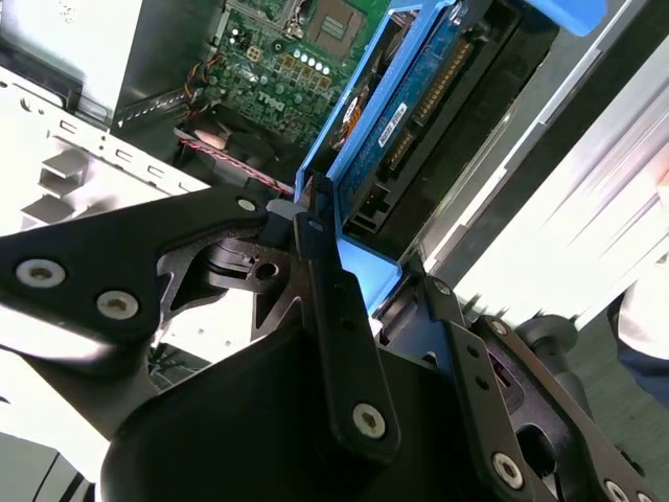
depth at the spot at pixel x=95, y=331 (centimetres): 6.1
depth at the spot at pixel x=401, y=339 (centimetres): 12.0
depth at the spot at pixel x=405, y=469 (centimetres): 6.7
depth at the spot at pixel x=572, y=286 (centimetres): 48.3
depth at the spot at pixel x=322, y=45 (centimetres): 36.9
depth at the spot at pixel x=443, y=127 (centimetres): 12.4
